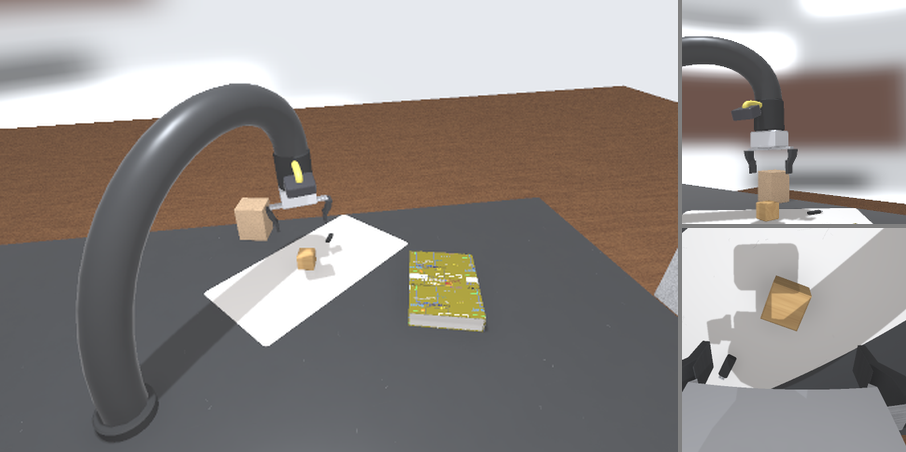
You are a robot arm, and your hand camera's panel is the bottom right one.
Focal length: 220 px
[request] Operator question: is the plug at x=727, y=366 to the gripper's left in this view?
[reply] Yep.
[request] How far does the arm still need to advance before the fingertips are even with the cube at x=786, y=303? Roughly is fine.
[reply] It's 0.06 metres.
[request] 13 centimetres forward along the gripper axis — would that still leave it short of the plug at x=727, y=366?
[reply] Nope.
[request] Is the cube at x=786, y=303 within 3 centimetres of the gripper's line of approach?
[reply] Yep.
